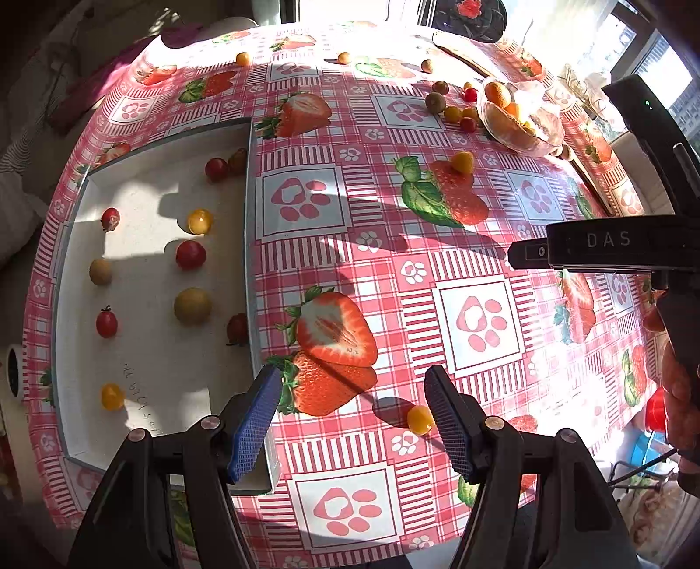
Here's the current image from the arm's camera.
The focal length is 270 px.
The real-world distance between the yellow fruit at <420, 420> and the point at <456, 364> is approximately 5.2cm.
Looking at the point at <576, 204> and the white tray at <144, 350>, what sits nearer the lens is the white tray at <144, 350>.
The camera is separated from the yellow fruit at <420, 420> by 16.1cm.
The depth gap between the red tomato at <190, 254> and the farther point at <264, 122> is 6.5cm.
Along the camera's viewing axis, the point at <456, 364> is 18.8cm out.
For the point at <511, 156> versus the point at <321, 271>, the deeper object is the point at <511, 156>.
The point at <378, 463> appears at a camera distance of 16.6cm.
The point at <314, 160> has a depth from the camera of 22.4cm.
